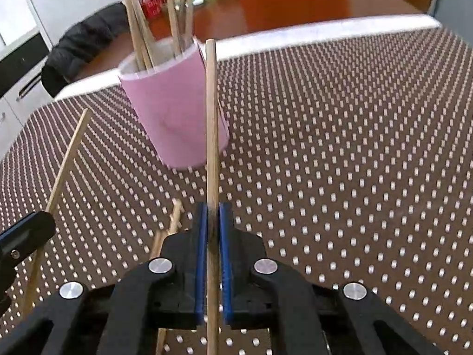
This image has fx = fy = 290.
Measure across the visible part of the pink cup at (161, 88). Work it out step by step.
True size ~ 12.6 cm
Opposite edges: (161, 40), (162, 162)
Apparent size = sqrt((162 - 161)**2 + (162 - 40)**2) = 122 px
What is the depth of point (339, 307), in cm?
6.2
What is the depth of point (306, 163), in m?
0.25
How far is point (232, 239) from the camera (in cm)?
9.5
